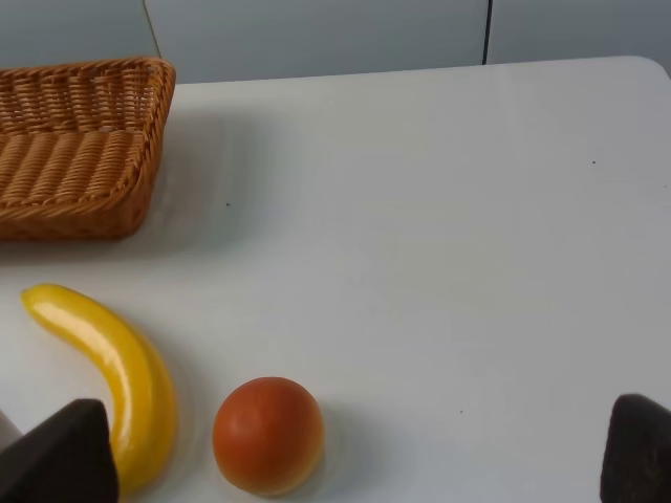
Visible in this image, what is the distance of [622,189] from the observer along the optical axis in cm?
51.3

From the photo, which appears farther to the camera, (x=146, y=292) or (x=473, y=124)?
(x=473, y=124)

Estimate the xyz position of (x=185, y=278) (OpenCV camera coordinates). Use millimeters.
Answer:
(-114, 17, 488)

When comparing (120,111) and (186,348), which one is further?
(120,111)

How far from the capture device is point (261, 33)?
74.1cm

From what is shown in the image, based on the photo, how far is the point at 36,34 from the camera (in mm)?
780

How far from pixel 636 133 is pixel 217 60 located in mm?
473

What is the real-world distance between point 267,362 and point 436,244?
16.0 cm

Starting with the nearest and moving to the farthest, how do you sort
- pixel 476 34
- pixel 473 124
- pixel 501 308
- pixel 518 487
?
pixel 518 487
pixel 501 308
pixel 473 124
pixel 476 34

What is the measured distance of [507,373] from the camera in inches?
16.06

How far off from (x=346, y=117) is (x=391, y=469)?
13.88 inches

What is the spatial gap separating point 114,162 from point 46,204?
0.100 meters

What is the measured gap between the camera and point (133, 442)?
356 millimetres

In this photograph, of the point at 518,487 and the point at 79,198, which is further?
the point at 79,198

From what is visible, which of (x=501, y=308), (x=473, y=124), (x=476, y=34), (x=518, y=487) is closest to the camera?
(x=518, y=487)

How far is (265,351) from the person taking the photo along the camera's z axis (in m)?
0.435

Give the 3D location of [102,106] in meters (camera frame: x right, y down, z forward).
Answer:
(-0.213, -0.138, 0.588)

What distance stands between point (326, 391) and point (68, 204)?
0.766 ft

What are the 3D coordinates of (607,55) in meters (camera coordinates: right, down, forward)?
(0.307, -0.225, 0.715)

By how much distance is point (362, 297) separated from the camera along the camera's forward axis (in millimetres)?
461

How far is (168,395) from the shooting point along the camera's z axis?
0.386 meters

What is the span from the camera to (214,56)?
2.506 feet

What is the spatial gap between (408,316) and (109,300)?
22.4 cm
